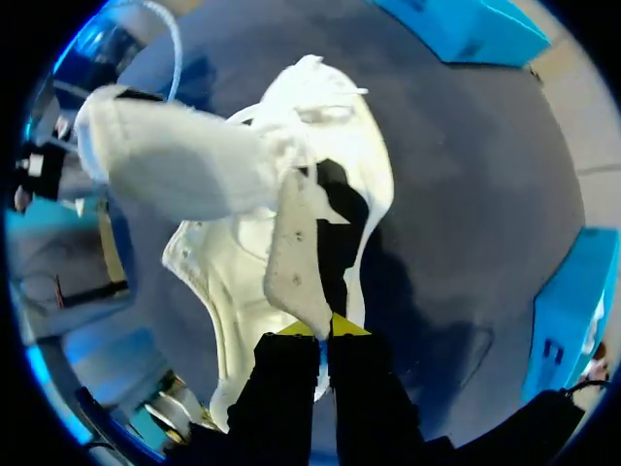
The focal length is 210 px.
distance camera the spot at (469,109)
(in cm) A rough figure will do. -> 18
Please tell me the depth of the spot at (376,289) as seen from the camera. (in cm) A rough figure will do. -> 21
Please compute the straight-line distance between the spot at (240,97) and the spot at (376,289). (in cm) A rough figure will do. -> 29
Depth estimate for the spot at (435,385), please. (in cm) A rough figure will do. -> 22
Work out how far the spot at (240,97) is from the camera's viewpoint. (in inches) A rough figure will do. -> 8
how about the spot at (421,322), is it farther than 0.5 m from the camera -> No.
